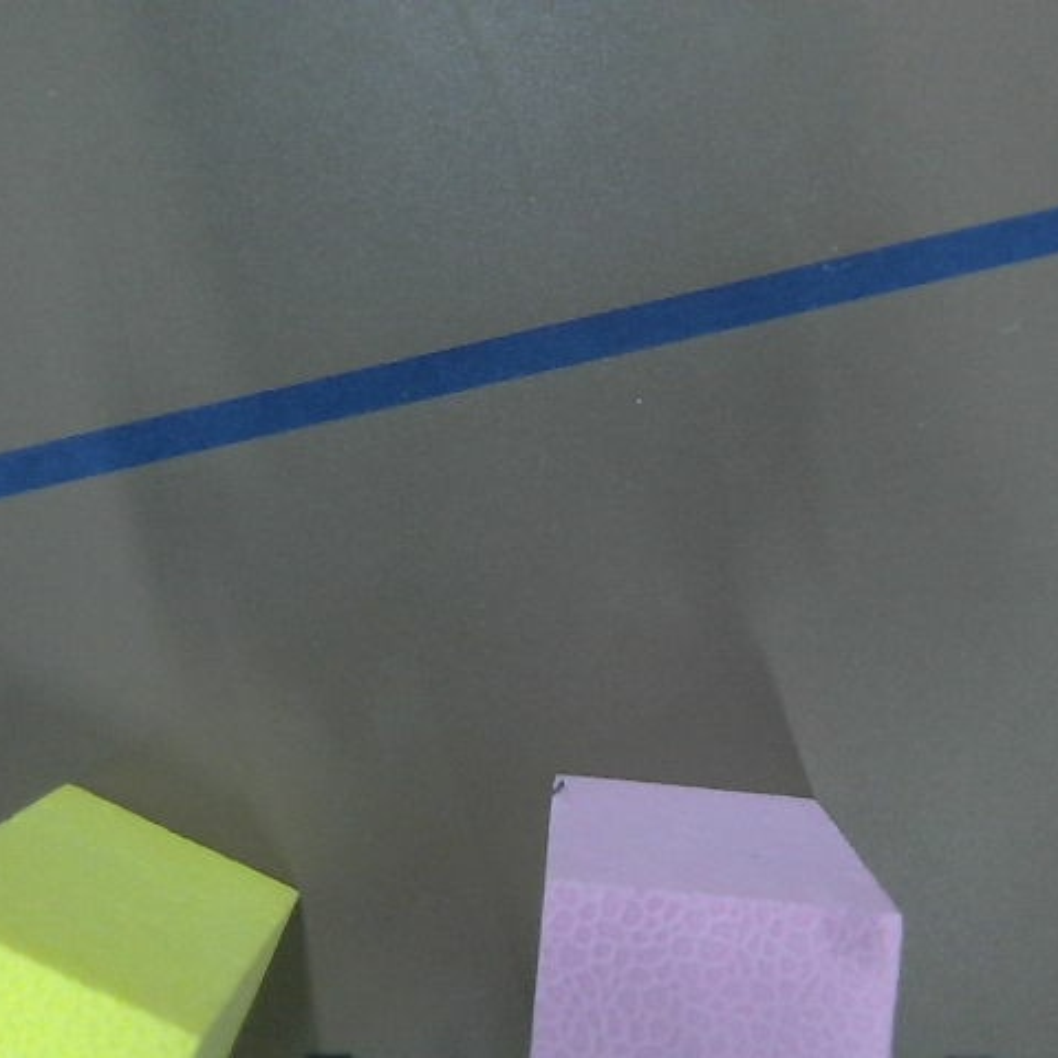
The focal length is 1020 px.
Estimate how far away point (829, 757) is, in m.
0.23
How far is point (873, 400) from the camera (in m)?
0.23
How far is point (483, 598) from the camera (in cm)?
23.4
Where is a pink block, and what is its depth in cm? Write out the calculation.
Location: (719, 926)
Edges: (542, 916), (900, 945)
Apparent size = √((900 - 542)² + (945 - 916)²) = 359 px
Actual size ≈ 6.0 cm
Depth = focal length · actual size / apparent size = 1020 · 6.0 / 359 = 17.0 cm
